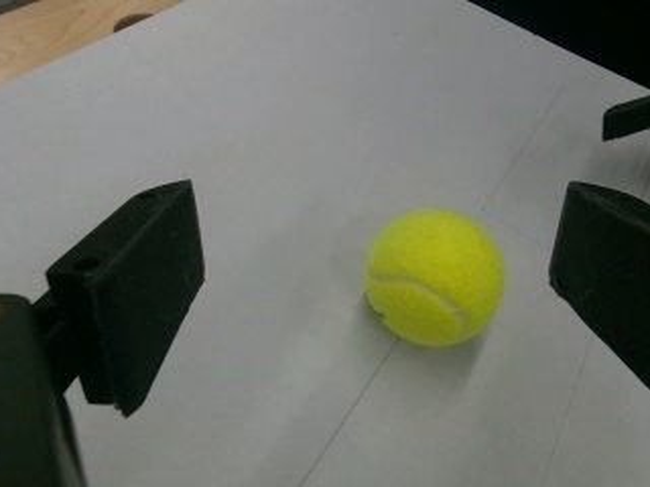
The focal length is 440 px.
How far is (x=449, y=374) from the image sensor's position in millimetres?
224

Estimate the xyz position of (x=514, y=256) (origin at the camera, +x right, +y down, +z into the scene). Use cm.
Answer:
(12.0, 0.8, 27.2)

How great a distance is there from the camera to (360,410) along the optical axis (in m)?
0.21

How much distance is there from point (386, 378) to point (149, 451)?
4.37 inches

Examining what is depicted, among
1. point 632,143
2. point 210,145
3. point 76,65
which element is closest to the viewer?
point 210,145

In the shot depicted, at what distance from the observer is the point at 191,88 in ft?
1.05

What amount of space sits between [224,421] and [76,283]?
0.15 m

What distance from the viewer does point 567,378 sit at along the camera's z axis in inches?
9.10

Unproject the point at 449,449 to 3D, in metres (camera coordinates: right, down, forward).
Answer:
(0.059, 0.097, 0.204)

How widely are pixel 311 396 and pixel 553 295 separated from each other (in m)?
0.16

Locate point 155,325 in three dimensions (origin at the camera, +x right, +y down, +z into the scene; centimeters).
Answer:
(-3.1, 1.5, 8.3)

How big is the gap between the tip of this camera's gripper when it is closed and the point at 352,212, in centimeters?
16.8

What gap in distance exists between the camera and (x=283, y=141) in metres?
0.30

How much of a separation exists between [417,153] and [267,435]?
0.689 feet

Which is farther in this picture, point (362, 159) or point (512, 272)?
point (362, 159)

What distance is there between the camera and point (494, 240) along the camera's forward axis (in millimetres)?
277

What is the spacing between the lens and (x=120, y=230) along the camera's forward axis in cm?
7.9

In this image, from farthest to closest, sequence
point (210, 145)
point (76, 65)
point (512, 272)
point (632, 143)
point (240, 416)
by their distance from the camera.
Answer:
point (632, 143), point (76, 65), point (210, 145), point (512, 272), point (240, 416)

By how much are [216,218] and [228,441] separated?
122 millimetres

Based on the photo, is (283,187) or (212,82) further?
(212,82)

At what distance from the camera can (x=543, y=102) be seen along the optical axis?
369mm

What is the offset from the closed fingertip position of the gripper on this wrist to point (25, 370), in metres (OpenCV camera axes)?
(-0.048, 0.021, -0.050)

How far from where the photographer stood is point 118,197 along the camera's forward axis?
0.26m

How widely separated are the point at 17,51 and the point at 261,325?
0.31 metres

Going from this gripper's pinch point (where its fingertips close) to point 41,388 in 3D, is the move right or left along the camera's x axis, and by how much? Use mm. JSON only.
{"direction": "left", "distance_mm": 45}

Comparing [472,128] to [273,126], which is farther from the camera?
[472,128]

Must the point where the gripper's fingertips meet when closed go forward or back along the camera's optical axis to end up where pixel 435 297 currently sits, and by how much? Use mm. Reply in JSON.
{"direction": "forward", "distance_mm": 80}
